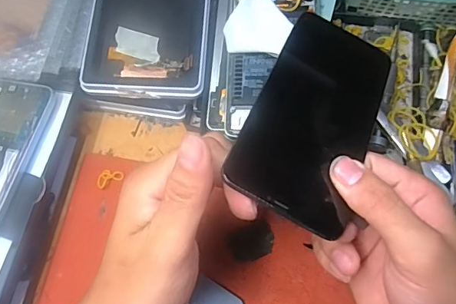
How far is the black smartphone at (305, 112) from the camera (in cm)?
27.0
